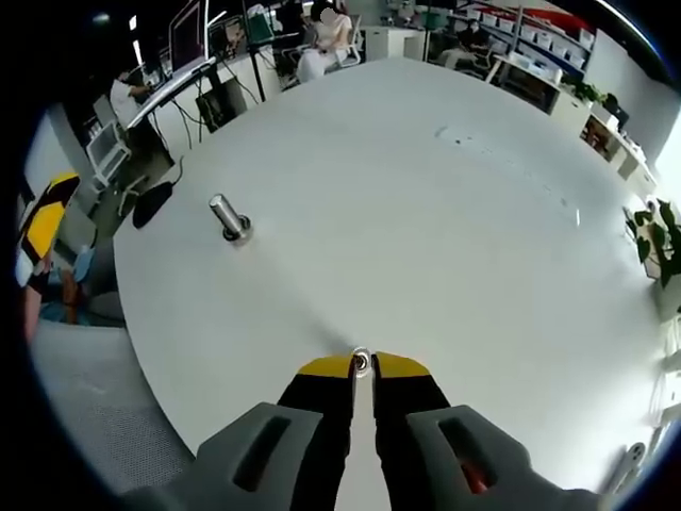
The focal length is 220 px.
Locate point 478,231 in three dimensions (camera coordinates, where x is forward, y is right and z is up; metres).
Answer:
(0.236, 0.138, 0.025)

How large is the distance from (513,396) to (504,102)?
2.454 ft

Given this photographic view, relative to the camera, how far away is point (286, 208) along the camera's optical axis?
0.26m

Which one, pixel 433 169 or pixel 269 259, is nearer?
pixel 269 259

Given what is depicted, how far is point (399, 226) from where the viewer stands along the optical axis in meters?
0.24

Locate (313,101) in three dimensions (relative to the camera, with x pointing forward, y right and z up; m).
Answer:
(0.420, -0.105, 0.343)

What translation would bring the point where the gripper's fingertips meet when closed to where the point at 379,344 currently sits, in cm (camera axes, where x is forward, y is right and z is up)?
(5.5, 0.6, -2.3)

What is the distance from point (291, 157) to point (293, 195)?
0.09 m

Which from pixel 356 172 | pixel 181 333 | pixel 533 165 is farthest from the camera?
pixel 533 165

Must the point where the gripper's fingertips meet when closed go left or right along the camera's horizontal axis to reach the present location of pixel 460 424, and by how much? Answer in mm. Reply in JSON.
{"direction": "right", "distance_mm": 17}

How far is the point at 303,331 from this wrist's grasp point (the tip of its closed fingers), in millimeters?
88

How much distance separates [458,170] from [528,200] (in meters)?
0.12

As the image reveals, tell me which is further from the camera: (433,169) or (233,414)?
(433,169)

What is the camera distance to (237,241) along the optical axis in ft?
0.73

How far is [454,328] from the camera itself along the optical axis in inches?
7.31

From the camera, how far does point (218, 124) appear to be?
1562mm

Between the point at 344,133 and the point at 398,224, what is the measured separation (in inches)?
8.01

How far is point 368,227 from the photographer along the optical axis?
241 millimetres

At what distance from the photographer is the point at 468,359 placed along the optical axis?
0.17 metres

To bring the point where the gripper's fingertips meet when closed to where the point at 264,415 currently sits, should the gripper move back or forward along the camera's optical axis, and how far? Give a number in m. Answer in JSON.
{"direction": "back", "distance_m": 0.080}

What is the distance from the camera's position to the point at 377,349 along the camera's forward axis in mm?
180

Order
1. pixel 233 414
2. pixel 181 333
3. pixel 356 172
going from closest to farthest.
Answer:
pixel 233 414
pixel 181 333
pixel 356 172

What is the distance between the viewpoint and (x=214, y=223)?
10.00 inches

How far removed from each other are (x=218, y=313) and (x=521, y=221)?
15.06 inches

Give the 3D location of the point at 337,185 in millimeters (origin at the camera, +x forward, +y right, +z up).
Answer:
(274, -28, 84)

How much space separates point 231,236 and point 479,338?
0.904ft

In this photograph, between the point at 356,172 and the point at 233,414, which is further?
the point at 356,172
